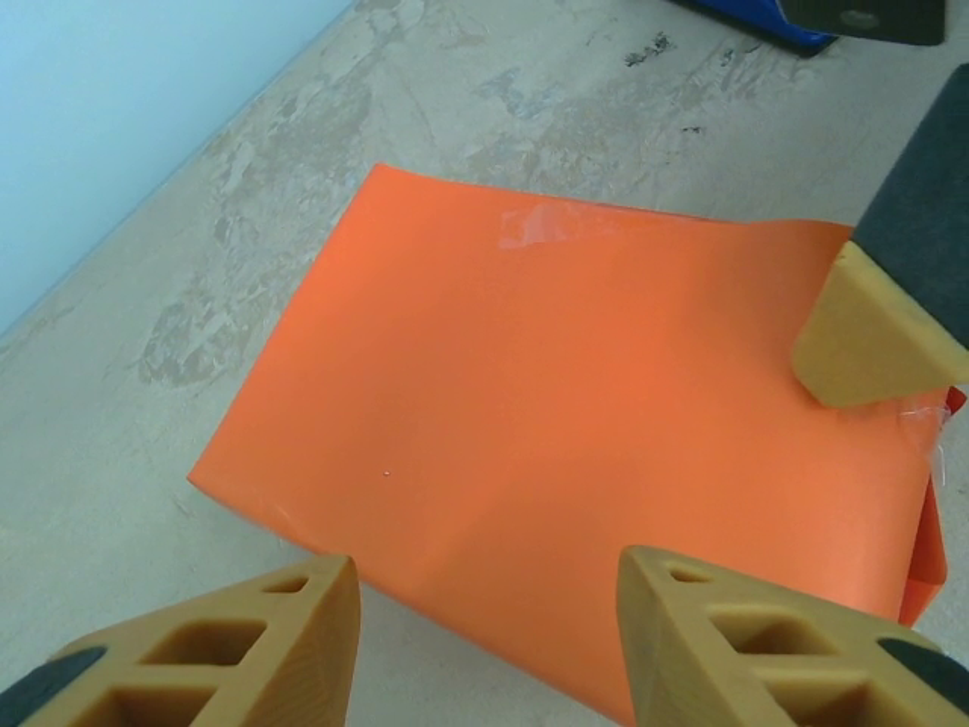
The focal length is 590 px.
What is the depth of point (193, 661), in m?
0.072
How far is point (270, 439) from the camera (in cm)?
21.1
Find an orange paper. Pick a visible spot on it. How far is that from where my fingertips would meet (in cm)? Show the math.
Where the fingertips would meet: at (483, 575), depth ≈ 9.4 cm
Orange paper: at (506, 386), depth ≈ 19.0 cm
Ahead = object depth − fingertip depth = 19.0 − 9.4 = 9.6 cm
Right of the fingertips ≈ 0.8 cm
Down from the fingertips ≈ -2.5 cm
Distance = √(ahead² + right² + down²) = √(9.6² + 0.8² + (-2.5)²) = 10.0 cm
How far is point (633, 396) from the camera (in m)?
0.175
